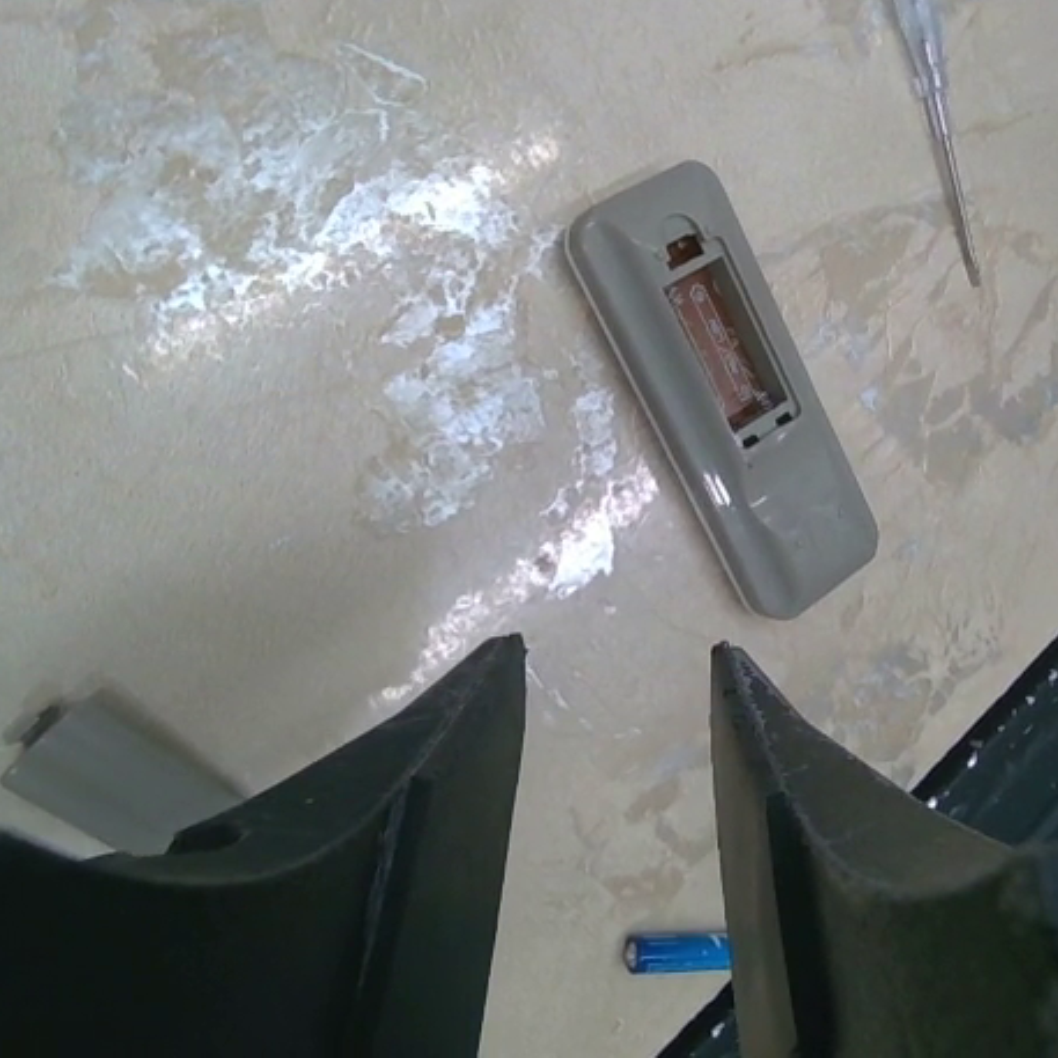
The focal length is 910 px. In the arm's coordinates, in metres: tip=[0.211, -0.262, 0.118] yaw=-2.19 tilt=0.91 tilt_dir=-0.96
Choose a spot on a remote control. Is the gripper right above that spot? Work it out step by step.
Remote control: pixel (721, 380)
Spot straight below the gripper: (474, 600)
Offset right in the image ~ 0.064 m
Offset up in the image ~ 0.062 m
Image right, in the arm's axes = (cos(yaw), sin(yaw)) = (cos(-2.19), sin(-2.19)) = (-0.580, -0.814)
Image up, in the arm's axes = (-sin(yaw), cos(yaw)) = (0.814, -0.580)
Move = offset right * image right + offset up * image up = 0.064 * (-0.580, -0.814) + 0.062 * (0.814, -0.580) = (0.013, -0.088) m
Goal = tip + move = (0.211, -0.262) + (0.013, -0.088) = (0.224, -0.350) m
Distance to move = sqrt(0.013**2 + (-0.088)**2) = 0.089 m
Lined up (within 0.02 m)? 0.089 >= 0.02, so no
